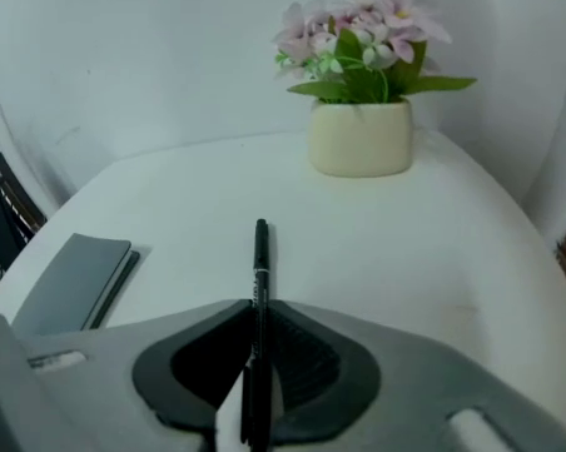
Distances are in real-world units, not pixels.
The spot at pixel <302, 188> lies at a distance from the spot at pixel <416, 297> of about 14.5 cm.
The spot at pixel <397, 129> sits 17.0 cm from the camera.
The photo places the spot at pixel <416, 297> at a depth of 11.2 cm.
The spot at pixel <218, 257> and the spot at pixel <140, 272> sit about 7.9 cm from each other.
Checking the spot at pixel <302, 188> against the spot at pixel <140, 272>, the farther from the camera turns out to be the spot at pixel <302, 188>.
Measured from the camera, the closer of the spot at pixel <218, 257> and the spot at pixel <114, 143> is the spot at pixel <218, 257>.
